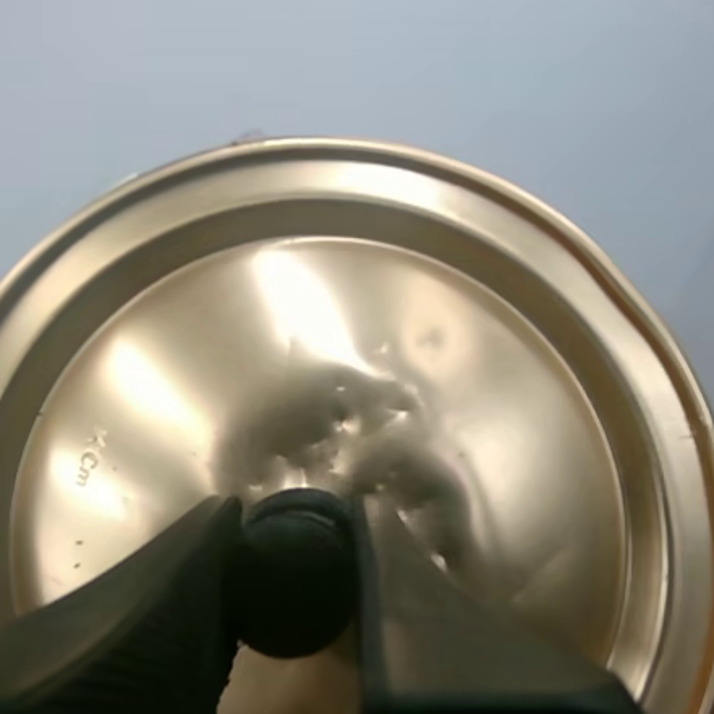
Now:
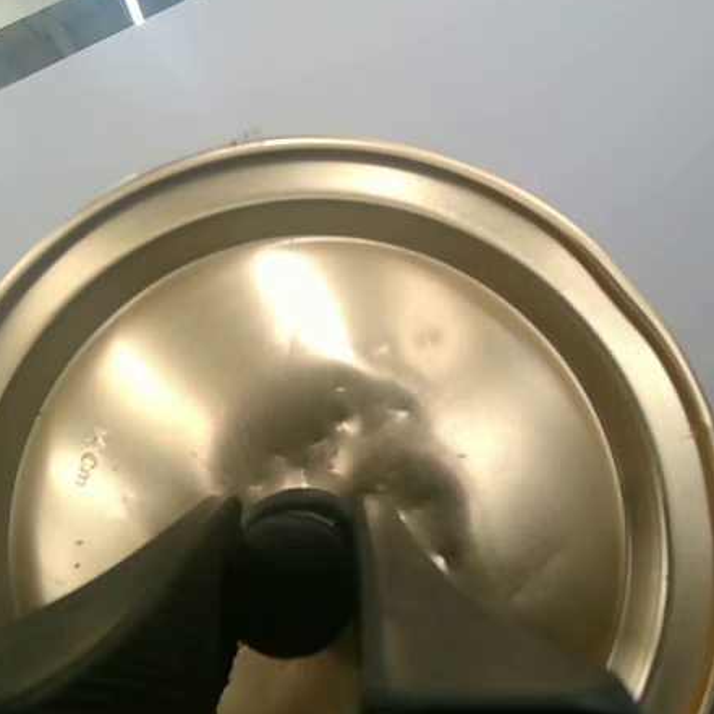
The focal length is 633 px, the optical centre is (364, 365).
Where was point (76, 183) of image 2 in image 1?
out of view
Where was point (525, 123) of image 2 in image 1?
[475, 22]
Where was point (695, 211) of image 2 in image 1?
[654, 128]
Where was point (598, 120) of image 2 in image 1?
[555, 22]
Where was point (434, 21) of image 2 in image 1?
out of view
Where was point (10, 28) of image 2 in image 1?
out of view
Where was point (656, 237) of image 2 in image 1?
[613, 155]
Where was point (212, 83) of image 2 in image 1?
out of view
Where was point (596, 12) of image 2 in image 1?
out of view
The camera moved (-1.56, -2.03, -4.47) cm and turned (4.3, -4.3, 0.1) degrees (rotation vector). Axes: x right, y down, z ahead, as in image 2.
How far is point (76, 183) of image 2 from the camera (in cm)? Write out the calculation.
Match in image 1: out of view, so can't triangulate
Estimated depth ≈ 52.4 cm
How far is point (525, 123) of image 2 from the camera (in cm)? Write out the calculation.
Match in image 1: (475, 22)
Lens distortion: small
Corrected for the turn = (475, 22) rotated by (-4.3, 4.3, -0.1) degrees = (519, 76)
Shift in y = 76 − 123 = -47 px
Pixels from centre = 76 − 365 = -289 px
Depth = (focal length × move down − pixels from centre × move ahead) ÷ shift = (633 × (-2.03) − (-289) × (-4.47)) ÷ (-47) = (-1284.99 − 1291.83) ÷ (-47) = -2576.82 ÷ (-47) = 54.8 cm
